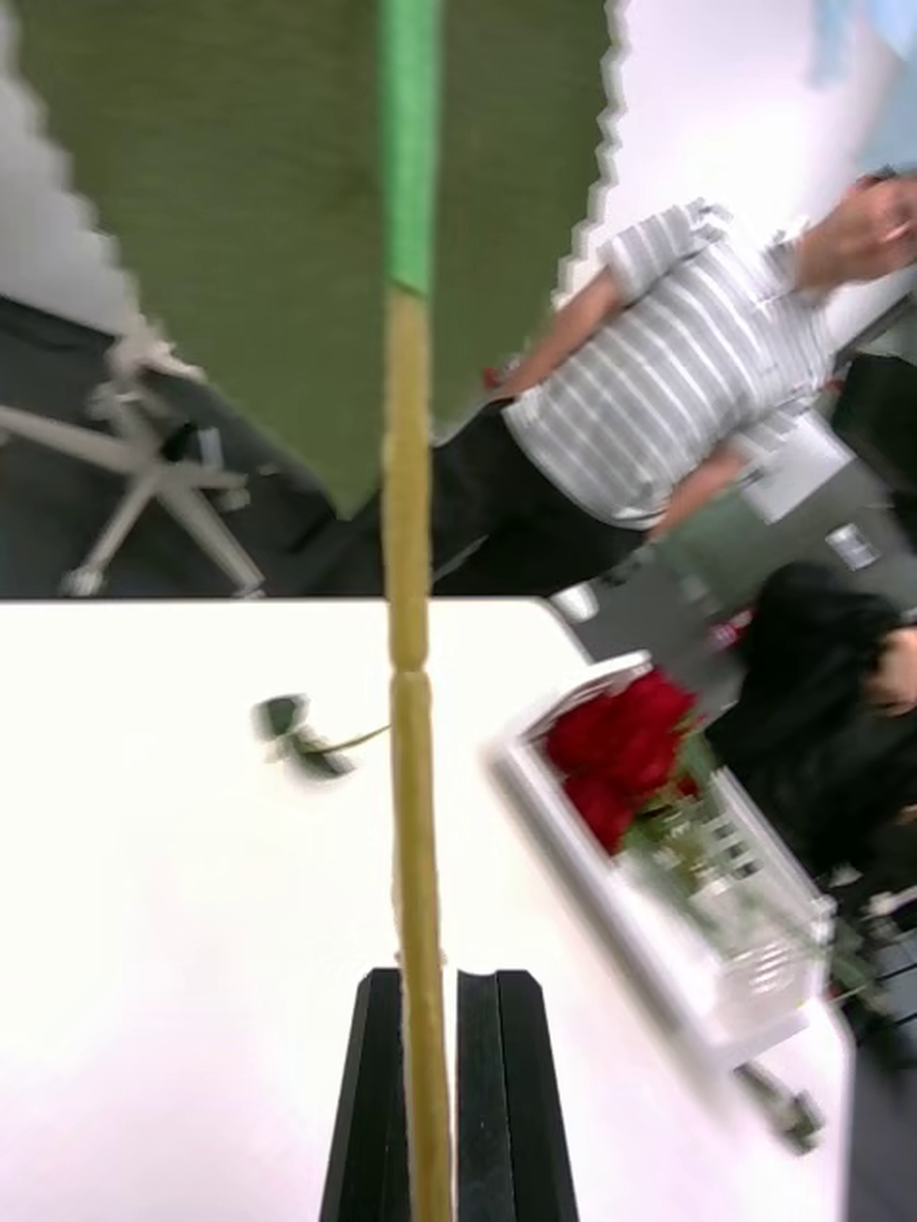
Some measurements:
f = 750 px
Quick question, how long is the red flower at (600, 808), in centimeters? From one end to the other, the red flower at (600, 808) is roughly 7 centimetres.
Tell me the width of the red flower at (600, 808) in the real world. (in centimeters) The estimated width of the red flower at (600, 808) is 4 centimetres.
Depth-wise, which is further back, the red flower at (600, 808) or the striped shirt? Of the two, the red flower at (600, 808) and the striped shirt, the farther is the striped shirt.
